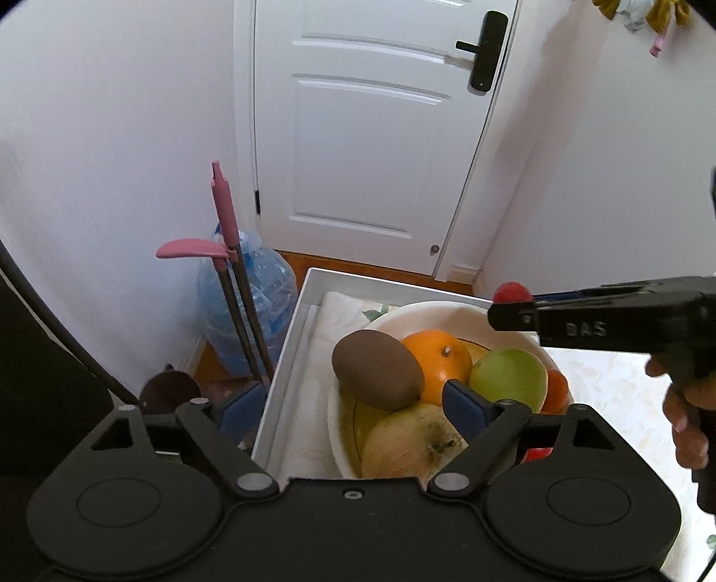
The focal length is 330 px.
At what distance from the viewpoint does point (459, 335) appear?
28.3 centimetres

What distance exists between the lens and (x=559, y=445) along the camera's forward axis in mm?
67

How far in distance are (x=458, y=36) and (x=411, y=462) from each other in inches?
41.82

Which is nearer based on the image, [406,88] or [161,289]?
[161,289]

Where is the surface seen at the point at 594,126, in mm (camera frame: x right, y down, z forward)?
(600, -455, 573)

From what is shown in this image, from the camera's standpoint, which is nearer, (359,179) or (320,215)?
(359,179)

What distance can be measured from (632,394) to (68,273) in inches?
34.19

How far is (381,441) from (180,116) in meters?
0.88

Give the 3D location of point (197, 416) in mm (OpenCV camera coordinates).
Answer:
(-46, 32, 88)

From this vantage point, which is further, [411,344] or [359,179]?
[359,179]

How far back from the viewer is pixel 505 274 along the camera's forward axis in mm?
1113

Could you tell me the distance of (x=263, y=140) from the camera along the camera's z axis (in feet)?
3.43

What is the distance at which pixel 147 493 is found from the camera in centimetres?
4.9

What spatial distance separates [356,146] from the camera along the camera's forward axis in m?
1.04

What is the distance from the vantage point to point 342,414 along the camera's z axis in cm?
20.5

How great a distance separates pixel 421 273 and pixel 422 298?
1.20 meters

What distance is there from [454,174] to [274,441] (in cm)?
110.1

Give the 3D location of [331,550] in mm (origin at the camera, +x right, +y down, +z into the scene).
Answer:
(-3, 39, 44)

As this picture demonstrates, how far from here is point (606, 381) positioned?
0.926 feet

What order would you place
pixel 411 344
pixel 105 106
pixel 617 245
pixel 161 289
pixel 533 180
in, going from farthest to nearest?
pixel 533 180
pixel 161 289
pixel 617 245
pixel 105 106
pixel 411 344

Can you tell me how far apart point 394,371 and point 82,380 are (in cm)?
48.8

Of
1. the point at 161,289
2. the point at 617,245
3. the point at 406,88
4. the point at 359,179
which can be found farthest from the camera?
the point at 359,179

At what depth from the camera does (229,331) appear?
2.733 ft
